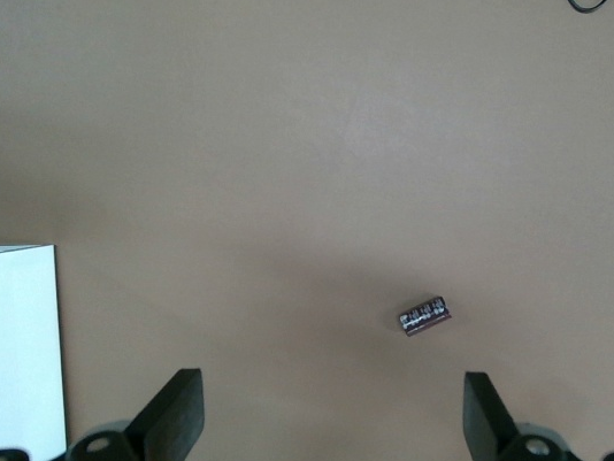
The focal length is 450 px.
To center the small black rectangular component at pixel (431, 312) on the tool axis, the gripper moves 9.5 cm right and 9.9 cm down.
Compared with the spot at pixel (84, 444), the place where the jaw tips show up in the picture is higher.
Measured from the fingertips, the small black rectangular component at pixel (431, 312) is 40.8 cm away.
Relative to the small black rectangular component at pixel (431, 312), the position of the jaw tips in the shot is lower.
